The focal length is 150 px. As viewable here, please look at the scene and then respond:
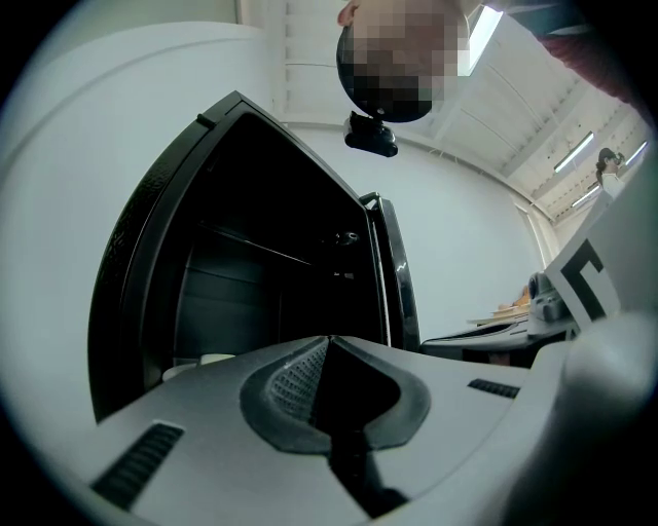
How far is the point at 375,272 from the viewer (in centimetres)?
32.8

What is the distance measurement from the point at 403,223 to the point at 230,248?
1.252m

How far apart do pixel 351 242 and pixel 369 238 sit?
46 millimetres

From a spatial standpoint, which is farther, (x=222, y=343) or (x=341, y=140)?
(x=341, y=140)

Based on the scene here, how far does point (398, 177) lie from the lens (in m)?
1.378

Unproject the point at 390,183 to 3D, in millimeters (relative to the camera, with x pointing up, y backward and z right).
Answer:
(752, -1336, 599)

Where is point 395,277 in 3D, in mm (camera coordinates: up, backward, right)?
(-33, -303, 139)

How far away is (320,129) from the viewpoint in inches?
60.51

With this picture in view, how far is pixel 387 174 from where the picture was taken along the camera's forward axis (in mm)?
1372

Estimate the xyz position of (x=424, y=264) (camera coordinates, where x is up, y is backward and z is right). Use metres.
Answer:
(-0.023, -1.111, 0.762)

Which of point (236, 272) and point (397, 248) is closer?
point (397, 248)

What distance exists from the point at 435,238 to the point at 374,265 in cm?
121.8

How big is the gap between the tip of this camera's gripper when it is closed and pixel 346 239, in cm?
28.6

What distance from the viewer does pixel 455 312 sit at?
1.004 m

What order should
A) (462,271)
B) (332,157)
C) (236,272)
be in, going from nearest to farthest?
(236,272)
(462,271)
(332,157)

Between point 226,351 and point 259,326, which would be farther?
point 259,326

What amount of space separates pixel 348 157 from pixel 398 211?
755mm

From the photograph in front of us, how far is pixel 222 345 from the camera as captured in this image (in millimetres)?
333

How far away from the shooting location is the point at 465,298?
1045 mm

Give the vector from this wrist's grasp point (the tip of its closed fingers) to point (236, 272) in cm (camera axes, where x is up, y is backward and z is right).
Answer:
(2.2, -28.8, -26.1)

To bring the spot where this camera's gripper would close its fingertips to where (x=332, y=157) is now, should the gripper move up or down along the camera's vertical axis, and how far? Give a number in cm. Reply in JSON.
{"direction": "up", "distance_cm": 108.9}

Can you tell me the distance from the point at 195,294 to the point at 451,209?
2017 mm

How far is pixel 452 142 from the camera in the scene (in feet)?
4.825

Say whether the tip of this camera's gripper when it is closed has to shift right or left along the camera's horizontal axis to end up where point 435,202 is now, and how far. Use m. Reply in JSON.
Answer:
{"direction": "right", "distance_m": 1.077}

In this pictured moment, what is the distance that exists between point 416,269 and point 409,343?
0.991 metres

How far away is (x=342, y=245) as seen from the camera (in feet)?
1.242

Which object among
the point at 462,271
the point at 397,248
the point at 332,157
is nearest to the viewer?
the point at 397,248
